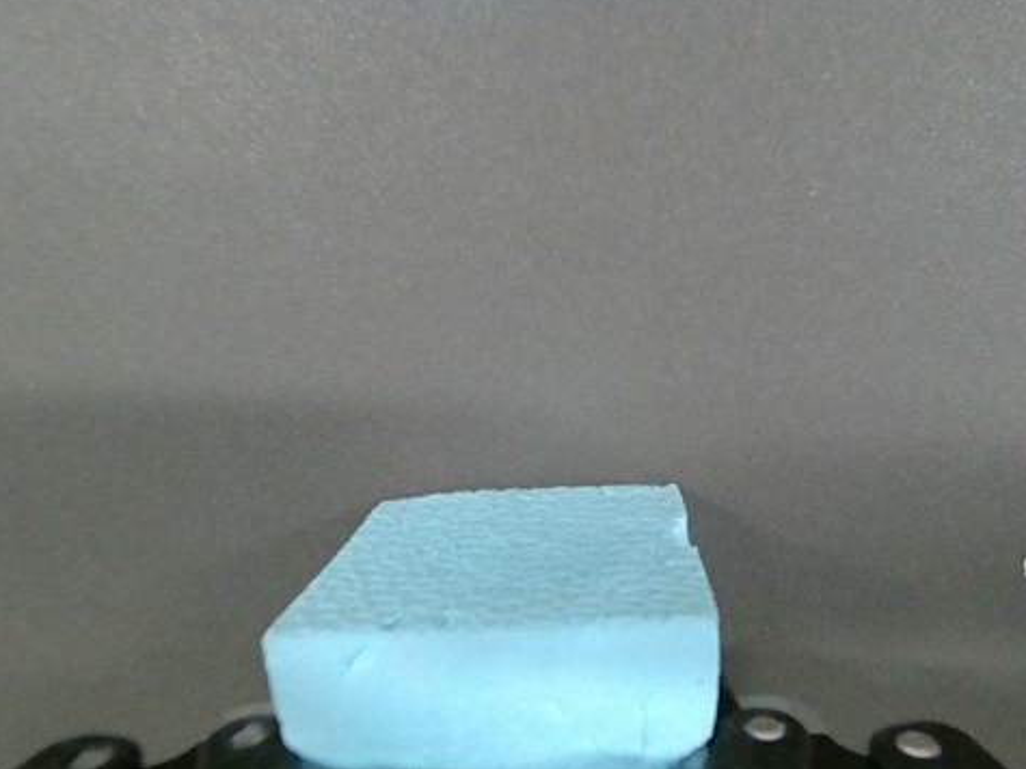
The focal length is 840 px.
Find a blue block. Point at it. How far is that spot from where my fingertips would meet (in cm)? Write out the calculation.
Where the fingertips would meet: at (533, 691), depth ≈ 16.4 cm
Blue block: at (504, 616), depth ≈ 10.6 cm
Ahead = object depth − fingertip depth = 10.6 − 16.4 = -5.8 cm
Right of the fingertips ≈ 0.0 cm
Down from the fingertips ≈ -3.2 cm
Distance = √(ahead² + right² + down²) = √((-5.8)² + 0.0² + (-3.2)²) = 6.6 cm
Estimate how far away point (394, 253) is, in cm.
15.5
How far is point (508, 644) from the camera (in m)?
0.102
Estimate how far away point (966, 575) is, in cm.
15.6
